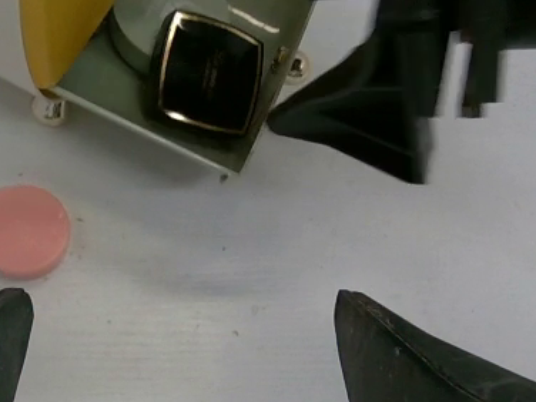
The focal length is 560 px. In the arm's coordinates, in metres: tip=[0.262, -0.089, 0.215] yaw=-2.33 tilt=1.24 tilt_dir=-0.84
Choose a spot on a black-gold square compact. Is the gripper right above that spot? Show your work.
Black-gold square compact: pixel (211, 69)
Going straight down, the gripper lands at: (111, 377)
Offset right in the image ≈ 0.042 m
Offset up in the image ≈ 0.172 m
Image right, in the arm's axes = (cos(yaw), sin(yaw)) = (cos(-2.33), sin(-2.33)) = (-0.688, -0.725)
Image up, in the arm's axes = (-sin(yaw), cos(yaw)) = (0.725, -0.688)
Move = offset right × image right + offset up × image up = 0.042 × (-0.688, -0.725) + 0.172 × (0.725, -0.688) = (0.096, -0.149) m
New position = tip + move = (0.262, -0.089) + (0.096, -0.149) = (0.358, -0.238) m
Length of the move = √(0.096² + (-0.149)²) = 0.177 m
Lined up (within 0.02 m)? 0.177 ≥ 0.02, so no
